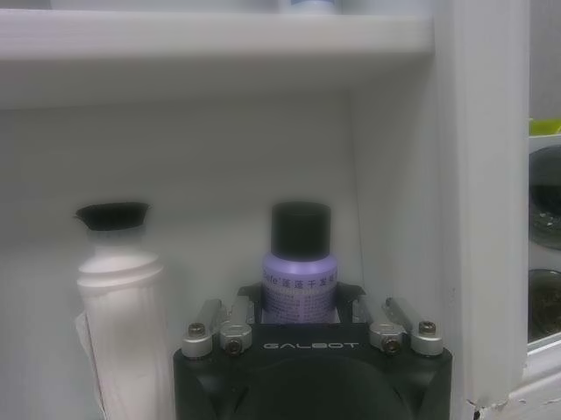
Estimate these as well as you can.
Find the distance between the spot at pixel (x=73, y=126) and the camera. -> ~20.6 cm
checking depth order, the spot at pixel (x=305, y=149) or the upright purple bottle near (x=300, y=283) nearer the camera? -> The upright purple bottle near (x=300, y=283)
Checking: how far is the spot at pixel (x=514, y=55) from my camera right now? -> ~16.4 cm
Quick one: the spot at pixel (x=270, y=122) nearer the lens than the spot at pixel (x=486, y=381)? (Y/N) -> N
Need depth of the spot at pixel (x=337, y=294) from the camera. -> ~19.4 cm
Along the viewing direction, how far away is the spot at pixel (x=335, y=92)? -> ~25.5 cm
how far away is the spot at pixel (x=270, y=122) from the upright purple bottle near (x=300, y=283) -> ~12.3 cm
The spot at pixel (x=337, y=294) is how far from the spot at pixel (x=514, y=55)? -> ~15.0 cm
